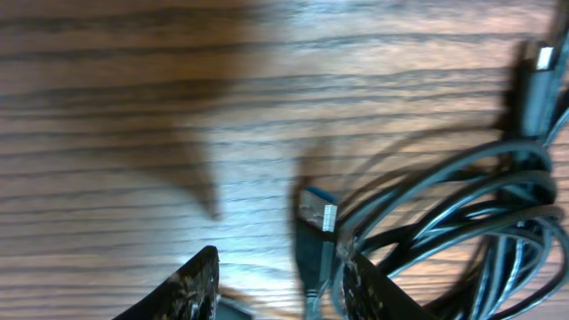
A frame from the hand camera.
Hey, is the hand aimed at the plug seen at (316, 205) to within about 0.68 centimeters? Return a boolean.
False
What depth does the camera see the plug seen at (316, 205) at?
10.4 centimeters
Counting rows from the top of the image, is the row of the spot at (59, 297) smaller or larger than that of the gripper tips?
Larger
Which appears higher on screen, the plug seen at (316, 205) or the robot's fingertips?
The plug seen at (316, 205)
